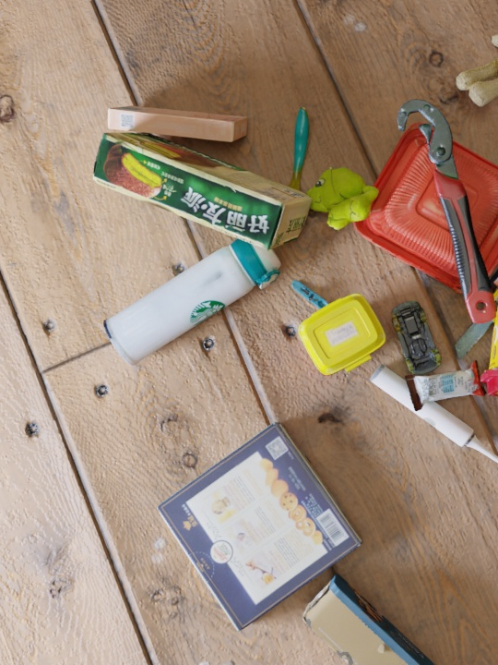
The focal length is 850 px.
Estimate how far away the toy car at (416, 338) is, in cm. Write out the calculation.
Opposite edges: (402, 302), (429, 373)
Physical size parallel to the image plane ≈ 9.3 cm
Size in the image = √((429 − 402)² + (373 − 302)²) = 76 px
Depth = focal length × physical size / size in the image = 850 × 9.3 / 76 = 104.0 cm
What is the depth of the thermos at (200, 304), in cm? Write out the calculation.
Opposite edges: (113, 347), (272, 250)
Physical size parallel to the image plane ≈ 23.0 cm
Size in the image = √((272 − 113)² + (347 − 250)²) = 186 px
Depth = focal length × physical size / size in the image = 850 × 23.0 / 186 = 105.1 cm
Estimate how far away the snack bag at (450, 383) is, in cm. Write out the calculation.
Opposite edges: (409, 394), (480, 378)
Physical size parallel to the image plane ≈ 8.8 cm
Size in the image = √((480 − 409)² + (394 − 378)²) = 73 px
Depth = focal length × physical size / size in the image = 850 × 8.8 / 73 = 102.5 cm
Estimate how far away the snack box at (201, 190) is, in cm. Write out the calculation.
Opposite edges: (98, 148), (303, 227)
Physical size parallel to the image plane ≈ 26.5 cm
Size in the image = √((303 − 98)² + (227 − 148)²) = 220 px
Depth = focal length × physical size / size in the image = 850 × 26.5 / 220 = 102.4 cm
